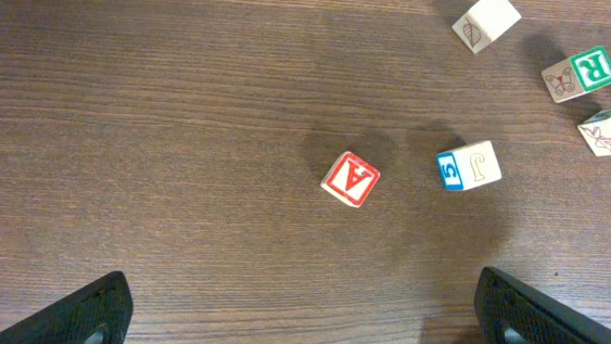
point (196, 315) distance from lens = 26.7 centimetres.
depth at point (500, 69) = 29.6 centimetres.
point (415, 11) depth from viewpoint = 29.5 centimetres.
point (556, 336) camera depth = 6.7 centimetres.
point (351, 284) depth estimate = 27.6 centimetres.
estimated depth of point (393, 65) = 29.0 centimetres.
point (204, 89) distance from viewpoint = 28.0 centimetres.
